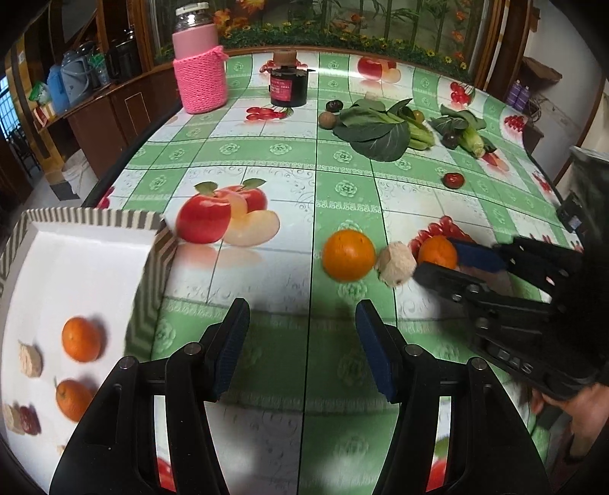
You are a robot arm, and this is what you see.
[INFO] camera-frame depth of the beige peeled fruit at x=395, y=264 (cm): 14.5
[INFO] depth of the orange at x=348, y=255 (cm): 13.9
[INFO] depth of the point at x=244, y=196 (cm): 19.8
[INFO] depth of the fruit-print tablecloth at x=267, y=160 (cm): 22.7
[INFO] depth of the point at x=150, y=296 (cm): 12.1
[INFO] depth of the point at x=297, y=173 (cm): 21.7
